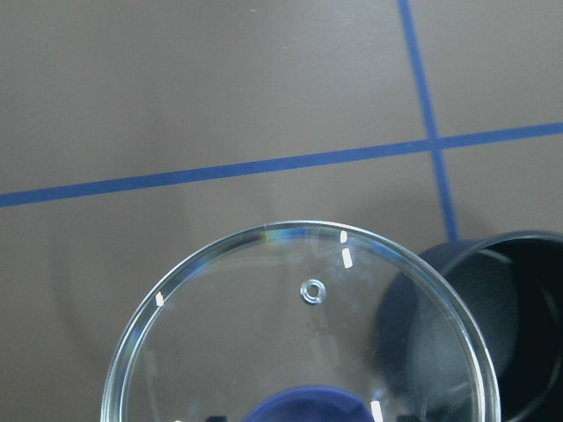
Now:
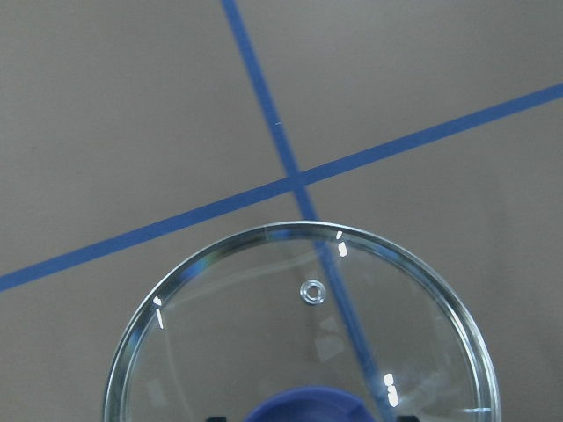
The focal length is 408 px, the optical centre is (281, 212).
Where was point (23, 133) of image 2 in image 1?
out of view
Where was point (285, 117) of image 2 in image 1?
out of view
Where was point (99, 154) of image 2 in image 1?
out of view
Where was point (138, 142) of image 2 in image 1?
out of view
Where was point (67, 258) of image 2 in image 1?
out of view
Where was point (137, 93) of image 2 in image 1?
out of view
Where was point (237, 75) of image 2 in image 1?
out of view
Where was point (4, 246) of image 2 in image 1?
out of view
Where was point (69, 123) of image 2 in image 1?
out of view
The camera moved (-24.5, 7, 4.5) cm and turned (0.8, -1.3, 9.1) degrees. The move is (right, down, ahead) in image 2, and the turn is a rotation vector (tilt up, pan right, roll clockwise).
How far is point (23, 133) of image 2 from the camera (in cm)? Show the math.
Match in image 1: out of view, so can't triangulate
Estimated depth ≈ 27.8 cm
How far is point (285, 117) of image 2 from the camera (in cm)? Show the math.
Match in image 1: out of view, so can't triangulate
Estimated depth ≈ 28.2 cm
